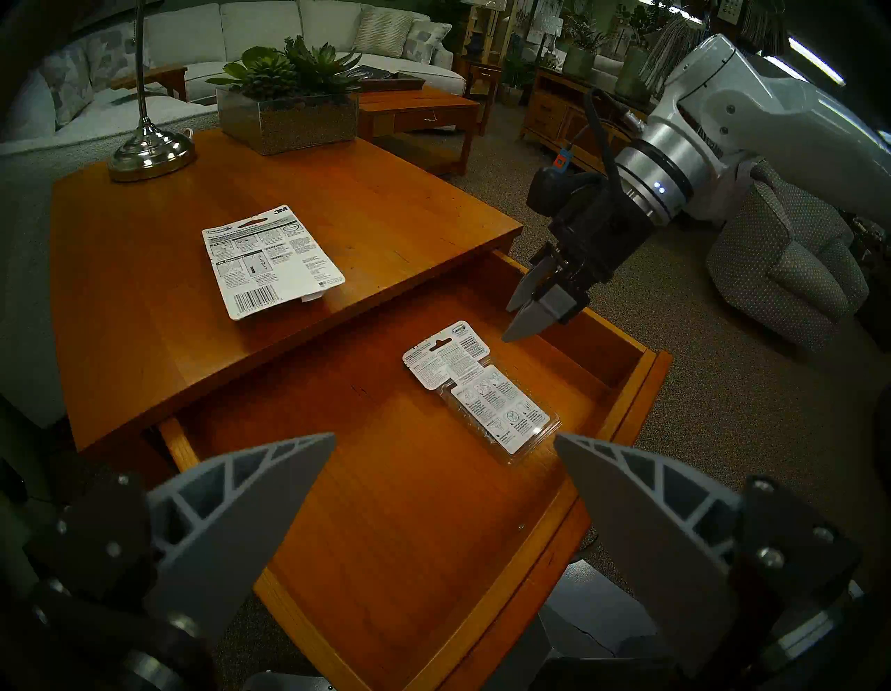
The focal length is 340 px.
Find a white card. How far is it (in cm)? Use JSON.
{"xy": [490, 397], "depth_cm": 36.8}
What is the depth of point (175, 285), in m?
0.291
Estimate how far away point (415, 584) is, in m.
0.260
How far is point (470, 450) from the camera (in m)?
0.353
